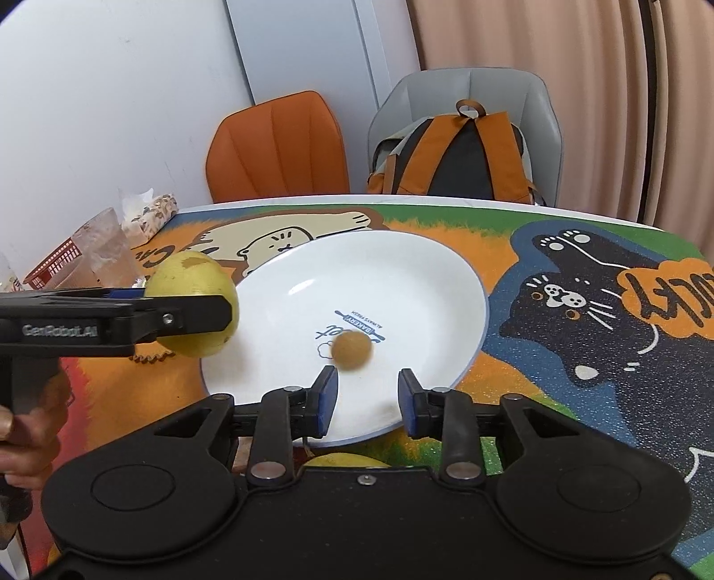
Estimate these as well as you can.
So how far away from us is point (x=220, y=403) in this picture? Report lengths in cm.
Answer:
About 8.5 centimetres from the camera.
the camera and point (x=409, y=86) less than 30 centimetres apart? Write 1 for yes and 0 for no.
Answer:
0
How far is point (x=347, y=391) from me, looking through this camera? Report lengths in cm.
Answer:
The camera is 21.1 centimetres from point (x=347, y=391).
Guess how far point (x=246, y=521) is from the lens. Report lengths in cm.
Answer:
About 4.3 centimetres from the camera.
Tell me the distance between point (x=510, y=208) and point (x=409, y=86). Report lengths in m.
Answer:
About 0.542 metres apart.
